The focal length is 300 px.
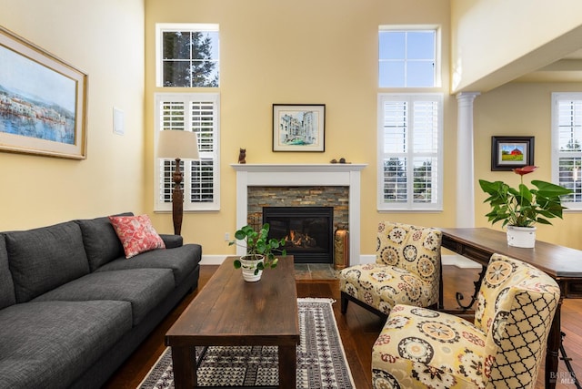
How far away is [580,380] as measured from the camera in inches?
73.4

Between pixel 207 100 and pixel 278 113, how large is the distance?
1.05 m

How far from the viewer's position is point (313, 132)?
4.31 meters

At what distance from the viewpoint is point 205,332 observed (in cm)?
143

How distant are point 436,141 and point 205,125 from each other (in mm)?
3391

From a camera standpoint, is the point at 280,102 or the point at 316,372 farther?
the point at 280,102

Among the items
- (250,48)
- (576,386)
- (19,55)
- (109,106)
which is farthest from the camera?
(250,48)

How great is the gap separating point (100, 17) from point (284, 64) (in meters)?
2.25

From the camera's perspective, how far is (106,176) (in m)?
3.40

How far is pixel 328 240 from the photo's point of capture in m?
4.43

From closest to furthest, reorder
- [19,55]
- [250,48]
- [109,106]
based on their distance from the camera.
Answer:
[19,55] < [109,106] < [250,48]

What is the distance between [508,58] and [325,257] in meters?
3.22

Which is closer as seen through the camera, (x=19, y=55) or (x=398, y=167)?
(x=19, y=55)

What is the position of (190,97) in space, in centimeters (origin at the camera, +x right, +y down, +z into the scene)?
(-146, -141, 431)

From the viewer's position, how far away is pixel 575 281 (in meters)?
1.47

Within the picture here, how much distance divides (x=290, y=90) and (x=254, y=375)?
3.62m

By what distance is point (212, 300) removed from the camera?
5.98 feet

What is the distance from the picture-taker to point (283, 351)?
1.44 meters

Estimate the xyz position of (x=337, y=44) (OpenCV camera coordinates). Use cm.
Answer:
(68, -219, 433)

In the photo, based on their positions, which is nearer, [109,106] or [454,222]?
[109,106]

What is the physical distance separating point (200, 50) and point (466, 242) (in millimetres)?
4280

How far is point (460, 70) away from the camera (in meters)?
4.09

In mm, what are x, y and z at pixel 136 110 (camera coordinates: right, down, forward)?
(-2106, -1143, 4055)
